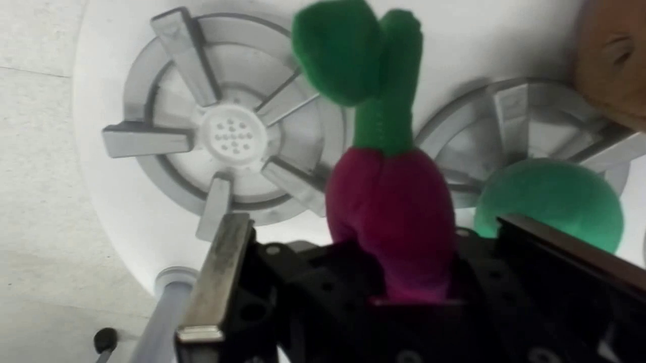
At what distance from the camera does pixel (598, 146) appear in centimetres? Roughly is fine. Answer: Roughly 20 centimeters
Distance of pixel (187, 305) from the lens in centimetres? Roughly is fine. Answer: Roughly 9 centimeters
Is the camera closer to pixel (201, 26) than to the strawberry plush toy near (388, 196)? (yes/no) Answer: No
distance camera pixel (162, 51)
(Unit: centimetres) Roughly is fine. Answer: Roughly 20 centimeters
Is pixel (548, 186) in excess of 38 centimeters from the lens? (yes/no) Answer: No
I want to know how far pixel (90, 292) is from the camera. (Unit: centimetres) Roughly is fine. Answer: Roughly 95 centimeters
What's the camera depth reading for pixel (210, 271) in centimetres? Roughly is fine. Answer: Roughly 11 centimeters
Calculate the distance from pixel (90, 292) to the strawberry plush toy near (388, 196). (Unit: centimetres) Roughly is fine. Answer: Roughly 107 centimeters
